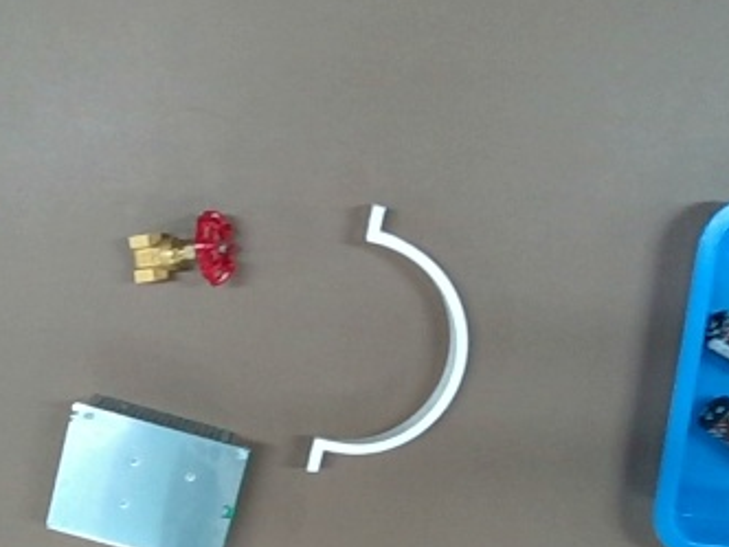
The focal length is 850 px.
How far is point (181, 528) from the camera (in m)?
0.62
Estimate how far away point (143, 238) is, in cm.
60.0
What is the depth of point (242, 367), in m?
0.64
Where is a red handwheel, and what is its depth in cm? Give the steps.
Pixel: (216, 251)
Endpoints: (215, 209), (215, 284)
Apparent size = 284 - 209 = 75 px
Physical size ≈ 5.1 cm
Distance = focal length · physical size / apparent size = 850 · 5.1 / 75 = 57.8 cm
